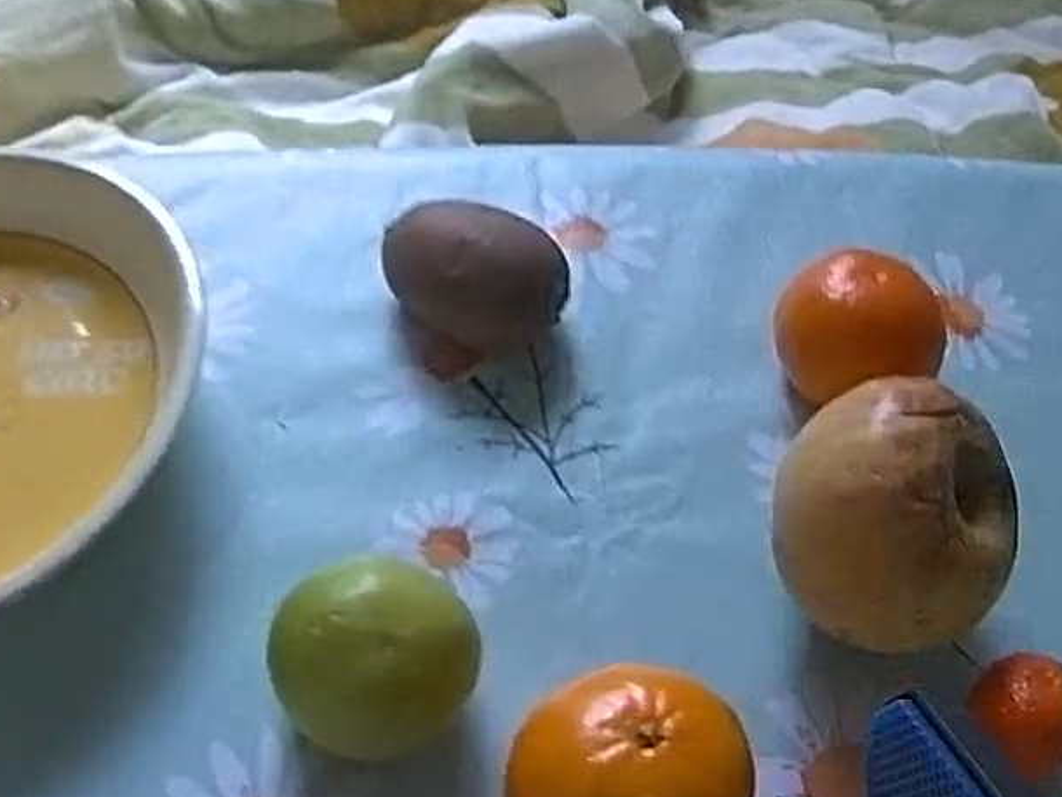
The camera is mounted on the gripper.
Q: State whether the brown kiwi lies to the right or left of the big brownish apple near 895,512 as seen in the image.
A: left
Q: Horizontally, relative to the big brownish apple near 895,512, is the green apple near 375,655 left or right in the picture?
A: left
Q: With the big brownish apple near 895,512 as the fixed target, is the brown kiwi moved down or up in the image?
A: down
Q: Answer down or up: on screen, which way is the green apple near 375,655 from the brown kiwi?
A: down
